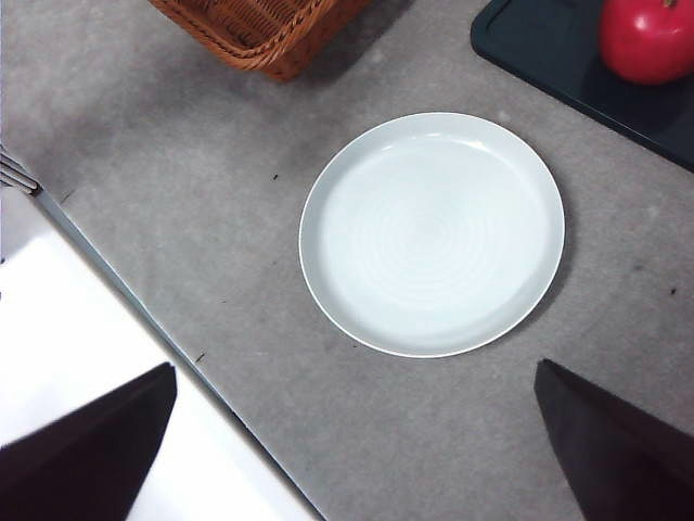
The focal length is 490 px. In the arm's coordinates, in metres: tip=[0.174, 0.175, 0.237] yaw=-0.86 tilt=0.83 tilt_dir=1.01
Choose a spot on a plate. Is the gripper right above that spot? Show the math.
Plate: pixel (433, 232)
Going straight down, the gripper lands at: (454, 435)
Offset right in the image ≈ -0.004 m
Offset up in the image ≈ 0.139 m
Image right, in the arm's axes = (cos(yaw), sin(yaw)) = (cos(-0.86), sin(-0.86)) = (0.652, -0.758)
Image up, in the arm's axes = (-sin(yaw), cos(yaw)) = (0.758, 0.652)
Move = offset right × image right + offset up × image up = -0.004 × (0.652, -0.758) + 0.139 × (0.758, 0.652) = (0.103, 0.094) m
New position = tip + move = (0.174, 0.175) + (0.103, 0.094) = (0.277, 0.269) m
Length of the move = √(0.103² + 0.094²) = 0.139 m
Lined up (within 0.02 m)? 0.139 ≥ 0.02, so no
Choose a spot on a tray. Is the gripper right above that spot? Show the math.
Tray: pixel (542, 55)
Going straight down, the gripper lands at: (454, 435)
Offset right in the image ≈ 0.088 m
Offset up in the image ≈ 0.277 m
Image right, in the arm's axes = (cos(yaw), sin(yaw)) = (cos(-0.86), sin(-0.86)) = (0.652, -0.758)
Image up, in the arm's axes = (-sin(yaw), cos(yaw)) = (0.758, 0.652)
Move = offset right × image right + offset up × image up = 0.088 × (0.652, -0.758) + 0.277 × (0.758, 0.652) = (0.267, 0.114) m
New position = tip + move = (0.174, 0.175) + (0.267, 0.114) = (0.441, 0.289) m
Length of the move = √(0.267² + 0.114²) = 0.290 m
Lined up (within 0.02 m)? 0.290 ≥ 0.02, so no
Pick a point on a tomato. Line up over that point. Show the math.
Tomato: pixel (650, 37)
Going straight down, the gripper lands at: (454, 435)
Offset right in the image ≈ 0.143 m
Offset up in the image ≈ 0.228 m
Image right, in the arm's axes = (cos(yaw), sin(yaw)) = (cos(-0.86), sin(-0.86)) = (0.652, -0.758)
Image up, in the arm's axes = (-sin(yaw), cos(yaw)) = (0.758, 0.652)
Move = offset right × image right + offset up × image up = 0.143 × (0.652, -0.758) + 0.228 × (0.758, 0.652) = (0.266, 0.040) m
New position = tip + move = (0.174, 0.175) + (0.266, 0.040) = (0.440, 0.215) m
Length of the move = √(0.266² + 0.040²) = 0.269 m
Already lined up (within 0.02 m)? 0.269 ≥ 0.02, so no
